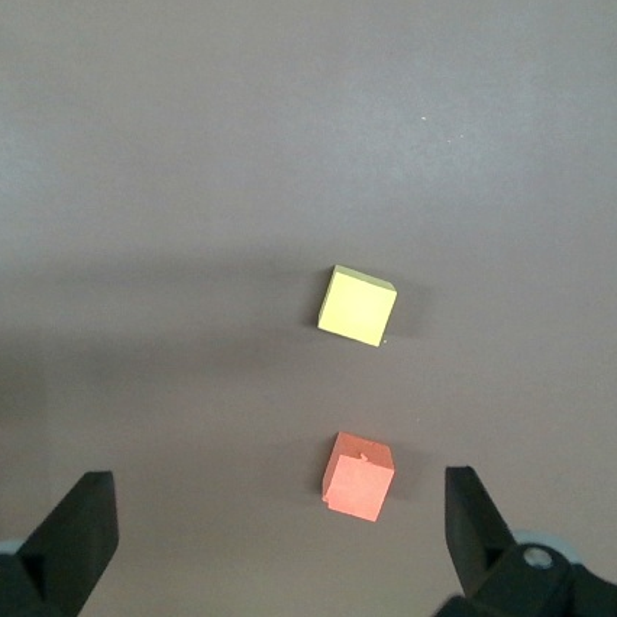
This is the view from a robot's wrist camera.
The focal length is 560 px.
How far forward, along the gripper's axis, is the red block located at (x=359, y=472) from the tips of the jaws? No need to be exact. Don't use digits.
Three hundred eighty-nine millimetres.
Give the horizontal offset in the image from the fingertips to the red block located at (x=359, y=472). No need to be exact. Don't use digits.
Fifty-six millimetres right.
